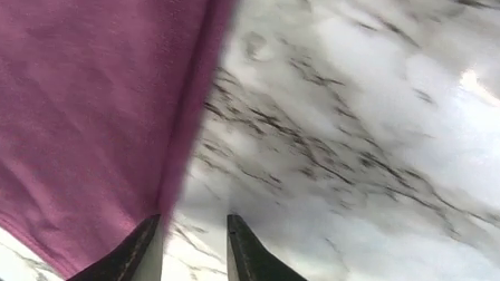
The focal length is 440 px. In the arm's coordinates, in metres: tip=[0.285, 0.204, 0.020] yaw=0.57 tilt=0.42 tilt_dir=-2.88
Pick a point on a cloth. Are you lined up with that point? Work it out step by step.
Cloth: pixel (36, 39)
Where the gripper would land: (201, 211)
Offset right in the image ~ -0.049 m
Offset up in the image ~ 0.057 m
Image right, in the arm's axes = (cos(yaw), sin(yaw)) = (cos(0.57), sin(0.57)) = (0.842, 0.540)
Image up, in the arm's axes = (-sin(yaw), cos(yaw)) = (-0.540, 0.842)
Move = offset right * image right + offset up * image up = -0.049 * (0.842, 0.540) + 0.057 * (-0.540, 0.842) = (-0.072, 0.022) m
Target = tip + move = (0.285, 0.204) + (-0.072, 0.022) = (0.213, 0.226) m
Distance to move = sqrt((-0.072)**2 + 0.022**2) = 0.075 m
Lined up (within 0.02 m)? 0.075 >= 0.02, so no
